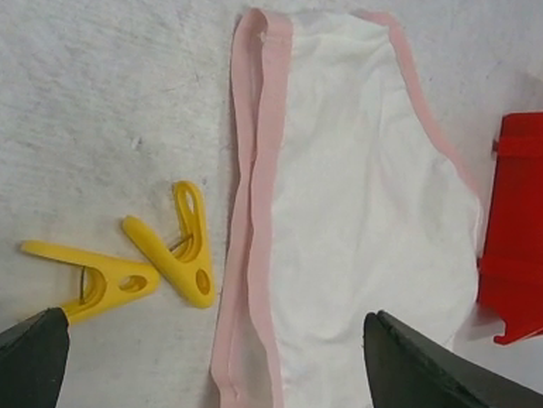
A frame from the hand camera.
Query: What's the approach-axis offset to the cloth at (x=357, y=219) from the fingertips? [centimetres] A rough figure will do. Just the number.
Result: 14
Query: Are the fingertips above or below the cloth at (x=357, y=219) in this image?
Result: Below
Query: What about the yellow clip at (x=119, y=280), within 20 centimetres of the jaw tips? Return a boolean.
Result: True
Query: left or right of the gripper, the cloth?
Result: right
